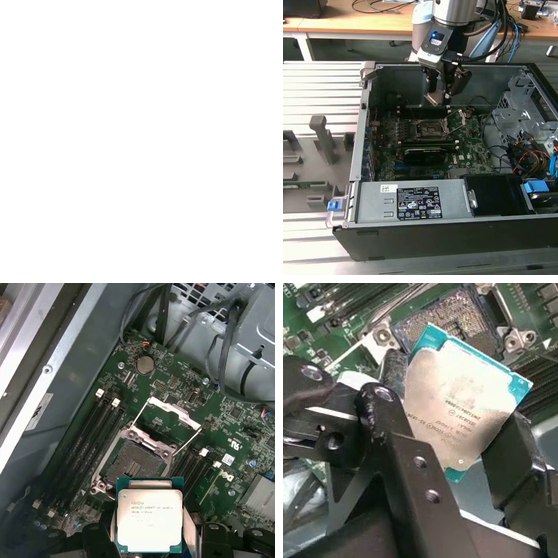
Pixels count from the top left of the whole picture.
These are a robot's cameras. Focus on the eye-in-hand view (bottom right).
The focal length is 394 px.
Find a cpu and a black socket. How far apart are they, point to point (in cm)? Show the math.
Cpu: at (459, 409), depth: about 13.9 cm
Black socket: at (453, 322), depth: about 25.4 cm
Gap in the image plane: about 6.1 cm
Depth gap = 25.4 - 13.9 = 11.5 cm
Straight-line distance = sqrt(gap in the image plane^2 + depth gap^2) = sqrt(6.1^2 + 11.5^2) = 13.0 cm
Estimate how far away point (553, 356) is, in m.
0.270
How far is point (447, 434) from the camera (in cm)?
14.2
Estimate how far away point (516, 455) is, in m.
0.132
